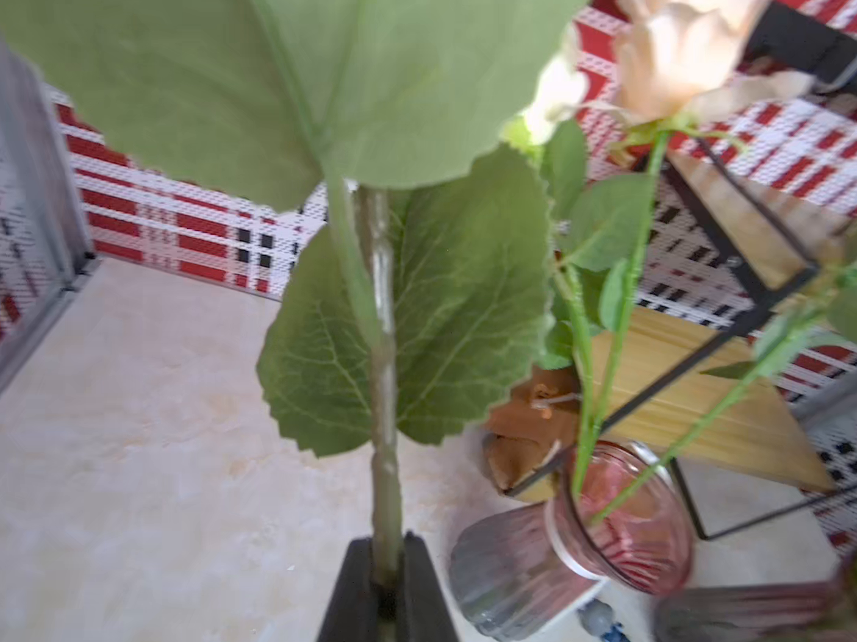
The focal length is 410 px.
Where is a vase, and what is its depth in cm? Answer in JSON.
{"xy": [533, 563], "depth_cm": 33.3}
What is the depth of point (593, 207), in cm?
18.5
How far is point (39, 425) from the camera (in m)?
0.409
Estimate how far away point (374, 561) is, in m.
0.080
